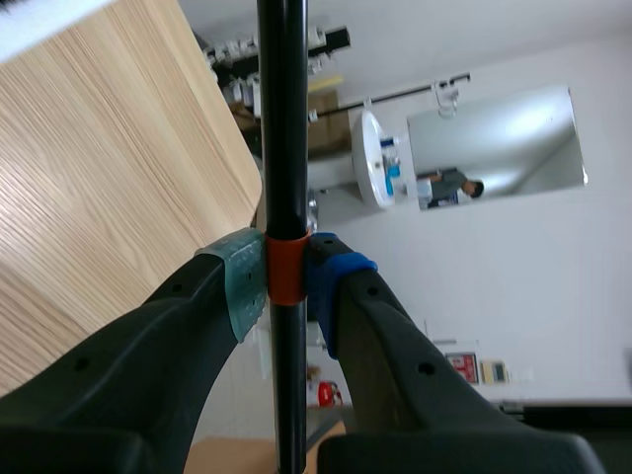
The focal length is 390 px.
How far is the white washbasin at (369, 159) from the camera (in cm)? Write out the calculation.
True span ≈ 50.8 cm
Edges: (361, 114), (378, 207)
Apparent span = √((378 − 361)² + (207 − 114)²) = 95 px
Depth = focal length × true span ÷ apparent span = 390 × 50.8 ÷ 95 = 208.5 cm
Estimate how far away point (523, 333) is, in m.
2.198
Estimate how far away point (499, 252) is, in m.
2.252
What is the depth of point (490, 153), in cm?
229.6
